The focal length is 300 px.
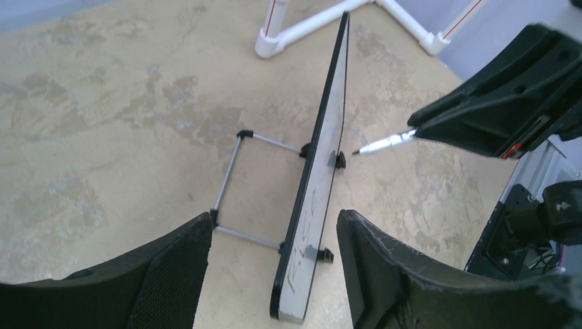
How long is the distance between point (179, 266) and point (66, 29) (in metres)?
0.50

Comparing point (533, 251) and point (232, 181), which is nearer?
point (232, 181)

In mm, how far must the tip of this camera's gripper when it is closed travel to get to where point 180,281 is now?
63

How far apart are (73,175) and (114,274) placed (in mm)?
360

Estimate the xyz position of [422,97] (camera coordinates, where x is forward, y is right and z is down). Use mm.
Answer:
(610, 263, -145)

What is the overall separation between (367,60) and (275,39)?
220 millimetres

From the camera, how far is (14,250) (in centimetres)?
30.5

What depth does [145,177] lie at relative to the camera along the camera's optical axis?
37.4 centimetres

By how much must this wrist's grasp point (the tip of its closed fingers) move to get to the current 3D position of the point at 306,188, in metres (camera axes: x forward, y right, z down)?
(0.059, 0.016, -0.010)

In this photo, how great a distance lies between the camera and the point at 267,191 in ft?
1.38

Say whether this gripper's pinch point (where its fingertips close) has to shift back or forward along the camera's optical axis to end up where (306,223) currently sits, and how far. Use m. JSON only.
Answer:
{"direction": "forward", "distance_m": 0.092}

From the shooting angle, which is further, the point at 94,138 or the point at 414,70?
the point at 414,70

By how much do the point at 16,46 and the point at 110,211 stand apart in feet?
0.87

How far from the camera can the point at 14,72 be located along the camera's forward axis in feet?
1.23

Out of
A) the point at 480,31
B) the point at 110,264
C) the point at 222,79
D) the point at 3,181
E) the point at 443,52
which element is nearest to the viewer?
the point at 110,264

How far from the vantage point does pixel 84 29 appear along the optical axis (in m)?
0.43

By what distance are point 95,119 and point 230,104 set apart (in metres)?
0.18

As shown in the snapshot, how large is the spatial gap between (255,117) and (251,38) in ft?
0.54

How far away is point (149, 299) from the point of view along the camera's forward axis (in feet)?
0.24

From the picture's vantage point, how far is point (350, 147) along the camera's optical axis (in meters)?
0.50

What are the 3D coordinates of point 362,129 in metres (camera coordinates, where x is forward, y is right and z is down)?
(0.523, 0.119, -0.067)

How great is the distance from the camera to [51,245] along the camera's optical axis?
31.6cm

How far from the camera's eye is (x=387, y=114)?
0.56 metres

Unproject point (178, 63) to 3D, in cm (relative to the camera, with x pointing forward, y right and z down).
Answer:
(45.7, -18.2, -16.2)

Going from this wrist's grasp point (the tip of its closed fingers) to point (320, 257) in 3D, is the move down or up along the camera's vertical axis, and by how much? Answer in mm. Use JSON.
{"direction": "down", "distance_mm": 93}

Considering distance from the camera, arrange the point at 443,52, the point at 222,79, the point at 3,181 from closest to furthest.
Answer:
the point at 3,181, the point at 222,79, the point at 443,52

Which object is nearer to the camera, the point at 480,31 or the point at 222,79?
the point at 222,79
